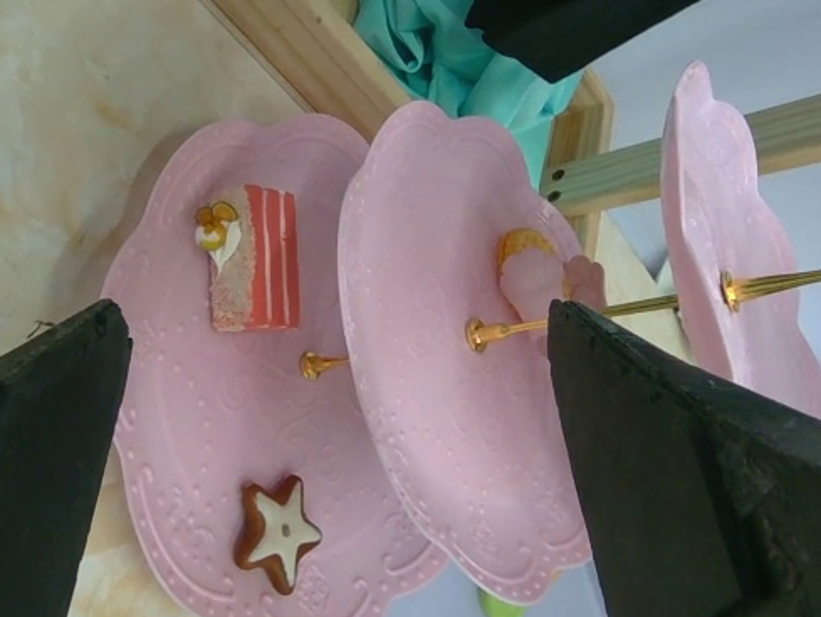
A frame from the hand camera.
Q: Estimate depth: the pink cake slice at column 257, row 256.
A: 32.4 cm.
Q: Question for the scene: gripper goes 4.9 cm ahead in its facing direction — is the star at column 281, row 533 still beyond it? (Y/N)
A: N.
Q: For alignment with the star at column 281, row 533, is a left correction of the hand required? (Y/N)
A: Y.
Q: What side-to-side motion aligns the claw with the pink cake slice at column 257, row 256?
A: 3.5 cm to the left.
